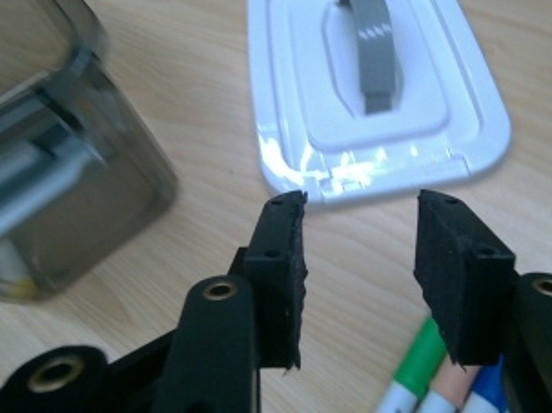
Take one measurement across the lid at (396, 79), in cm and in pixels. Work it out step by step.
Actual size ~ 16.8 cm
Opposite edges: (254, 94), (488, 71)
Size in pixels = sqrt((488 - 254)**2 + (94 - 71)**2) = 235 px
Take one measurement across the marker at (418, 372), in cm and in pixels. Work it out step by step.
Actual size ~ 1.5 cm
Opposite edges: (402, 364), (429, 378)
Size in pixels = sqrt((429 - 402)**2 + (378 - 364)**2) = 30 px
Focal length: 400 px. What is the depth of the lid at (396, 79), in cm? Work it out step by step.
Distance = focal length * actual size / size in pixels = 400 * 16.8 / 235 = 28.6 cm
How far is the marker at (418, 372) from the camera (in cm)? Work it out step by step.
Distance = focal length * actual size / size in pixels = 400 * 1.5 / 30 = 20.0 cm
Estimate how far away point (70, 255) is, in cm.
22.9
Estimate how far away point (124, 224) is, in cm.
24.6
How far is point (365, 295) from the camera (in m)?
0.23
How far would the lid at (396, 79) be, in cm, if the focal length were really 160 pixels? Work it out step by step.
Distance = focal length * actual size / size in pixels = 160 * 16.8 / 235 = 11.4 cm
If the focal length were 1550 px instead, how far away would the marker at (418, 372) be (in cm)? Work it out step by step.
Distance = focal length * actual size / size in pixels = 1550 * 1.5 / 30 = 77.5 cm
